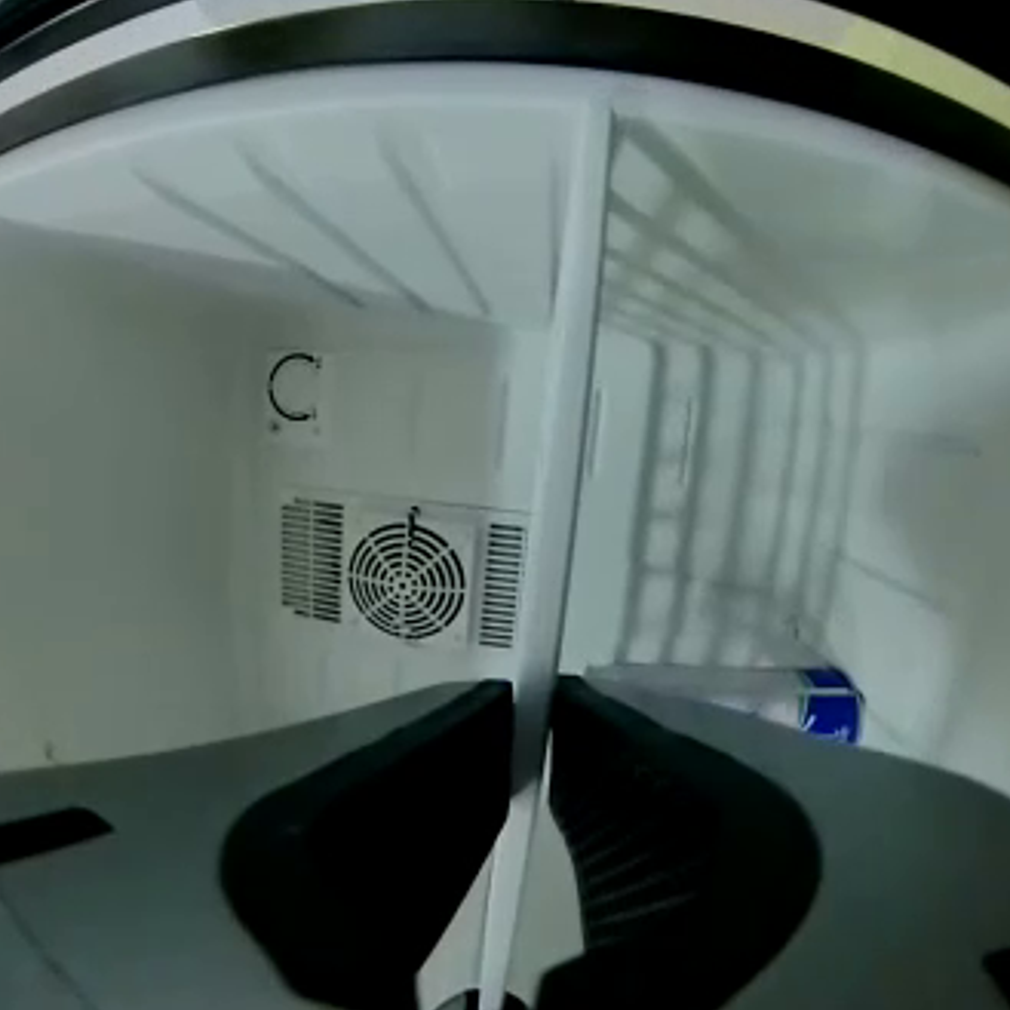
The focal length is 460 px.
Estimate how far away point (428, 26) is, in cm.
7.1
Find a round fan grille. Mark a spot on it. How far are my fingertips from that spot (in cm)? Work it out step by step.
Where the fingertips would meet: at (503, 666), depth ~ 10.7 cm
Round fan grille: at (406, 575), depth ~ 29.4 cm
Forward = object depth - fingertip depth = 29.4 - 10.7 = 18.7 cm
Right of the fingertips ~ -7.6 cm
Down from the fingertips ~ 3.0 cm
Distance = sqrt(forward**2 + right**2 + down**2) = sqrt(18.7**2 + (-7.6)**2 + 3.0**2) = 20.4 cm
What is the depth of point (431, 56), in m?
0.08
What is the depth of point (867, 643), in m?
0.18
